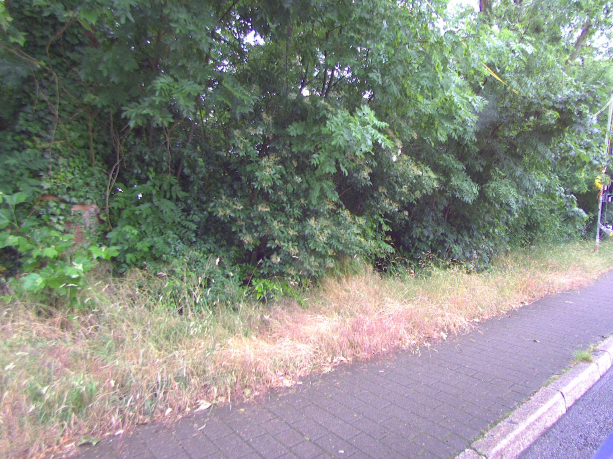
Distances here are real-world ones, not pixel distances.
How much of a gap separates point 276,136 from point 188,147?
980 millimetres

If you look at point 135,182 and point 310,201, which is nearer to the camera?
point 135,182

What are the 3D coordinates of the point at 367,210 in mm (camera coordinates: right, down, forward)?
(981, -297, 6352)

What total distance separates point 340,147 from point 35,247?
2.78 m

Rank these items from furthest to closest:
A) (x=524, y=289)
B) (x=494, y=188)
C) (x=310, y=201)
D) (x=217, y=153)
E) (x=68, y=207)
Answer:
(x=524, y=289) > (x=494, y=188) > (x=310, y=201) > (x=217, y=153) > (x=68, y=207)

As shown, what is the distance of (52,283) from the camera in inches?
125

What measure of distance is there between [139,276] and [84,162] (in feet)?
4.17

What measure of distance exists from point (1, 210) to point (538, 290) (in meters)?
8.22

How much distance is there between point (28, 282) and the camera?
299 cm

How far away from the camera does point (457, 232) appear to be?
8.65m

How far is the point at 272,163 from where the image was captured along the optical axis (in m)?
4.70

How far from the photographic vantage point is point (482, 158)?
7.72m

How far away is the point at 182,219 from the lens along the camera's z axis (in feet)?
15.0

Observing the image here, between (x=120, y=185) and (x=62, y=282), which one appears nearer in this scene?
(x=62, y=282)

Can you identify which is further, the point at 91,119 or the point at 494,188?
the point at 494,188

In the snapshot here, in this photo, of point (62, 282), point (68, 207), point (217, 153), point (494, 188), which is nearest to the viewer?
point (62, 282)

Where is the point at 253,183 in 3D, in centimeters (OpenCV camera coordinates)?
(-55, -46, 411)

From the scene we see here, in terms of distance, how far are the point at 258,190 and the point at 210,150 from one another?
0.77 meters

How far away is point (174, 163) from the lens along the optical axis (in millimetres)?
4682

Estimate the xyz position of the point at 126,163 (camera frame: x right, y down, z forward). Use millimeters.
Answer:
(-1959, -697, 4393)

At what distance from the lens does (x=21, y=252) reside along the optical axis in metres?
3.43

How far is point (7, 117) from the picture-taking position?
3.83 metres

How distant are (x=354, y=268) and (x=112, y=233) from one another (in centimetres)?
350
